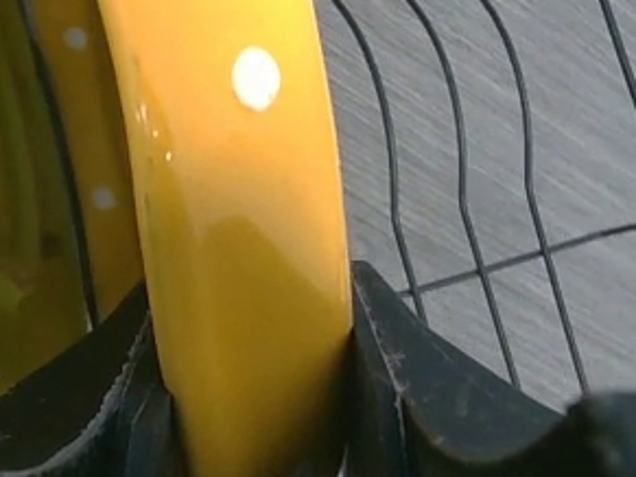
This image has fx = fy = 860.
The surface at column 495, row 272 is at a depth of 33.6cm.
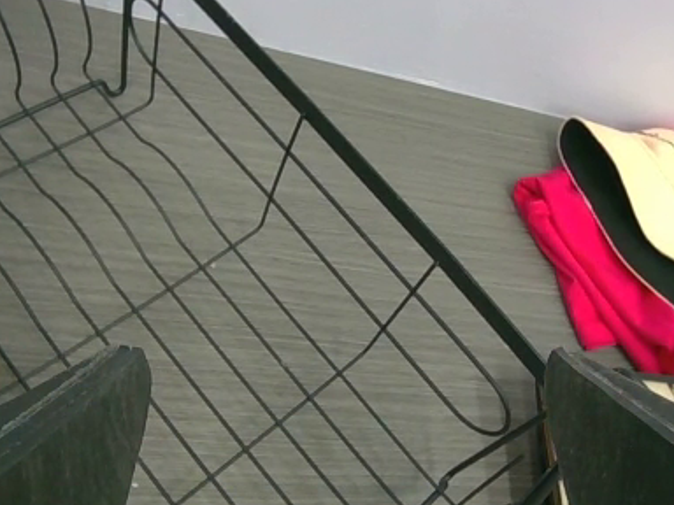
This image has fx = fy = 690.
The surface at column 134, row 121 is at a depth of 53.9cm.
